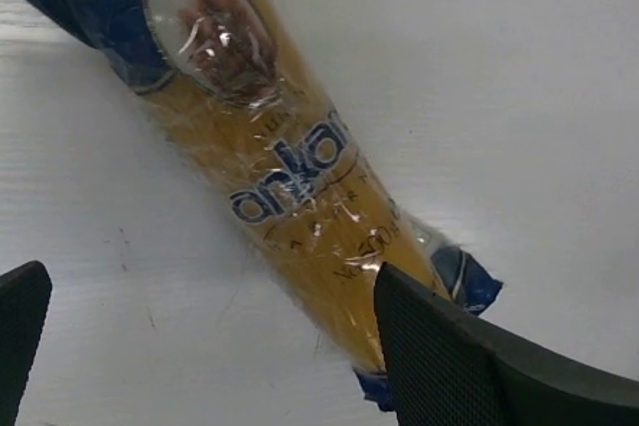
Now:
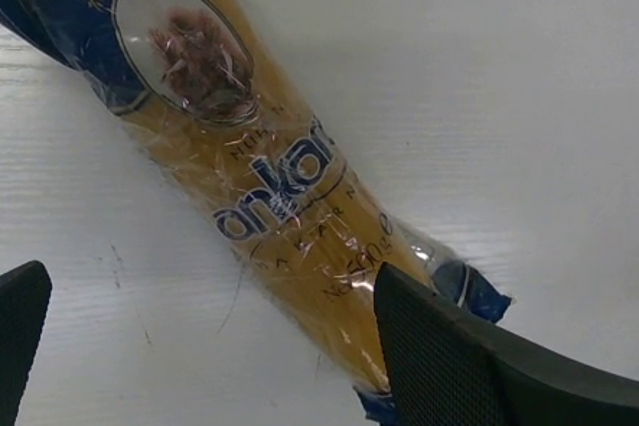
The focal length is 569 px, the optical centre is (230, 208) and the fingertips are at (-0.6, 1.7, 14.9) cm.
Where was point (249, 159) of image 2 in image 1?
[270, 141]
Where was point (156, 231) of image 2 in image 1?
[164, 214]
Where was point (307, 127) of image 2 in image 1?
[325, 112]
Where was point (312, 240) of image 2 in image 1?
[326, 222]
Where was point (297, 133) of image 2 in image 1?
[316, 117]
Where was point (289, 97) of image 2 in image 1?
[309, 81]
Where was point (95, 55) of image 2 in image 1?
[121, 33]
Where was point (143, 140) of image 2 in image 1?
[164, 121]
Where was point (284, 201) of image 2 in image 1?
[303, 183]
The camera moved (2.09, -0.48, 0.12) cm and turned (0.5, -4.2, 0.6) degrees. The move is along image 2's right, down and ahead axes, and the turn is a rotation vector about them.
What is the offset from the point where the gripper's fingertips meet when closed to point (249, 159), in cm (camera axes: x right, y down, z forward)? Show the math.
Same point in image 1: (270, 141)
Lens distortion: small
Without the rotation = (270, 141) rotated by (-0.5, 4.2, -0.6) degrees = (311, 145)
Parallax in x = 311 - 249 = 62 px
Pixels from centre = 311 - 230 = 81 px
Depth = (focal length · move right - pixels from centre · move ahead) / parallax = (569 · 2.09 - 81 · 0.12) / 62 = (1189.21 - 9.72) / 62 = 1179.49 / 62 = 19.0 cm
Right of the camera = (x - centre x) · depth / focal length = (249 - 230) · 19.0 / 569 = 0.6 cm
Down from the camera = (y - centre y) · depth / focal length = (159 - 208) · 19.0 / 569 = -1.6 cm
From the fingertips = (right, down, depth) - fingertips = (0.6, -1.6, 19.0) - (-0.6, 1.7, 14.9) = (1.2, -3.3, 4.1) cm
Between the fingers? no
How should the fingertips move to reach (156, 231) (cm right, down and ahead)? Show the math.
Same point in image 1: (164, 214)
Lens distortion: small
Without the rotation = (164, 214) rotated by (-0.5, 4.2, -0.6) degrees = (206, 219)
Parallax in x = 206 - 156 = 50 px
Pixels from centre = 206 - 230 = -24 px
Depth = (focal length · move right - pixels from centre · move ahead) / parallax = (569 · 2.09 - (-24) · 0.12) / 50 = (1189.21 - (-2.88)) / 50 = 1192.09 / 50 = 23.8 cm
Right of the camera = (x - centre x) · depth / focal length = (156 - 230) · 23.8 / 569 = -3.1 cm
Down from the camera = (y - centre y) · depth / focal length = (231 - 208) · 23.8 / 569 = 1.0 cm
From the fingertips = (right, down, depth) - fingertips = (-3.1, 1.0, 23.8) - (-0.6, 1.7, 14.9) = (-2.5, -0.7, 8.9) cm
Between the fingers? no
